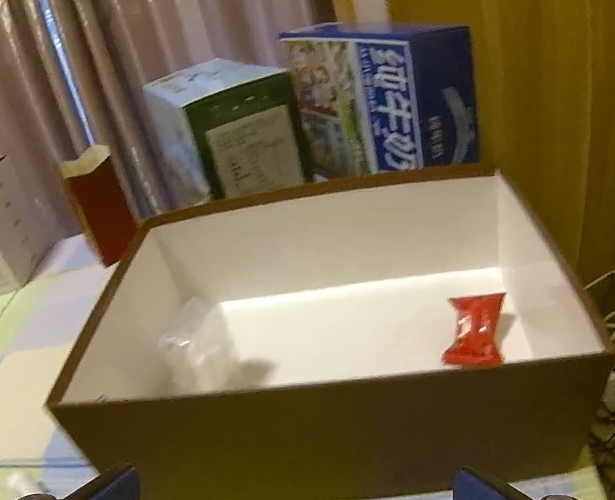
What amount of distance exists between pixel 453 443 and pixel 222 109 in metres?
0.396

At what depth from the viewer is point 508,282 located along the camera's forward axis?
450mm

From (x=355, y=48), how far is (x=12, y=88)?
133.6 cm

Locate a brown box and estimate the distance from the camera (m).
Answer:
(332, 443), 0.271 m

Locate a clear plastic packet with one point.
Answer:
[199,346]

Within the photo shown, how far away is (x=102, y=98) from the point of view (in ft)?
4.630

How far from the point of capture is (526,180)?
732mm

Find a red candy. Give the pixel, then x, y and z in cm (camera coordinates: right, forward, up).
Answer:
[475,329], at (13.8, 38.9, -6.2)

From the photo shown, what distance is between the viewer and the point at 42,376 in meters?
0.488

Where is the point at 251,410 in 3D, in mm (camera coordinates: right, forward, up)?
(-30, 257, -85)

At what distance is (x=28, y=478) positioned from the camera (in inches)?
13.88

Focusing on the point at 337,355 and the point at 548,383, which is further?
the point at 337,355

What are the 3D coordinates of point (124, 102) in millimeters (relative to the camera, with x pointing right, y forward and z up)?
(-553, 1437, 478)

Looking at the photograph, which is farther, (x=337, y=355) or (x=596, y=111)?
(x=596, y=111)

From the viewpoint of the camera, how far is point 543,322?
0.350 meters

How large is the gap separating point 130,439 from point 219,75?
0.459 meters

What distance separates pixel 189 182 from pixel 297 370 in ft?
1.059

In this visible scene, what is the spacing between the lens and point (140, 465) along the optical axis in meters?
0.296

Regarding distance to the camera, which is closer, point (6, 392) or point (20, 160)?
point (6, 392)

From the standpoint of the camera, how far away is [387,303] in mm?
472
